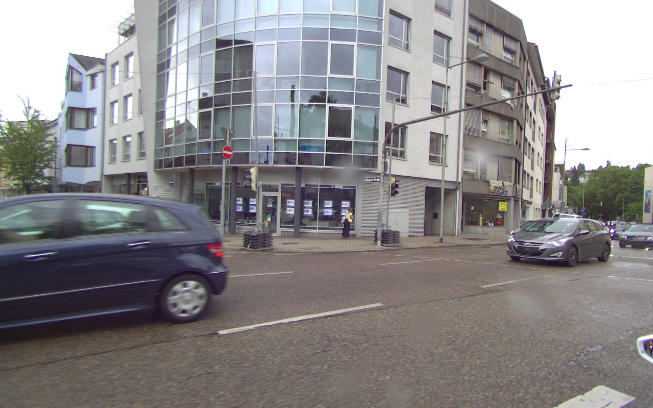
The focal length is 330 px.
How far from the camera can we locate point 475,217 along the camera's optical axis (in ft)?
96.8

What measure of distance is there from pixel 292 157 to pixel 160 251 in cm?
1299

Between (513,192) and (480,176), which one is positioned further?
(513,192)

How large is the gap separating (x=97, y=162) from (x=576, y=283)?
111ft

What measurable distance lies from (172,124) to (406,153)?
14.2 m

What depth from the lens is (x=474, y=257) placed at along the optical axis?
11.1 metres

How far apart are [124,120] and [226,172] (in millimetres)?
12426

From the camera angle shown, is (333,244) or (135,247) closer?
(135,247)

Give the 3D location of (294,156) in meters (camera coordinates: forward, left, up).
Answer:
(16.62, 1.73, 2.40)

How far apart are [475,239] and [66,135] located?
35257mm

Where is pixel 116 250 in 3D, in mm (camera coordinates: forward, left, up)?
(3865, 2448, -487)

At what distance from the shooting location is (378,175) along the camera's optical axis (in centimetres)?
1512

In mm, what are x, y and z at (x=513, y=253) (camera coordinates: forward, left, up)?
(11298, -6221, -1516)

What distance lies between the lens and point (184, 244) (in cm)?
425

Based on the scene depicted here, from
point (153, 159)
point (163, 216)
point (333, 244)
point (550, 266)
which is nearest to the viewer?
point (163, 216)

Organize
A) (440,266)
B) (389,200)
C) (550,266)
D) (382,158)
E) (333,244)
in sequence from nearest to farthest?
(440,266) < (550,266) < (333,244) < (382,158) < (389,200)

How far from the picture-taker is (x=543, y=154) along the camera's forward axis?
5094 cm

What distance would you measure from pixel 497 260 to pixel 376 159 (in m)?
8.19

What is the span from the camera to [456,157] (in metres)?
21.9

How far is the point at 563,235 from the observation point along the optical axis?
1022 cm

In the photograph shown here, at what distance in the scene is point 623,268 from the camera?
9482 mm

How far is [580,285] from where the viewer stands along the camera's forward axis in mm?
6999

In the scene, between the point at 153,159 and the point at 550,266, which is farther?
the point at 153,159
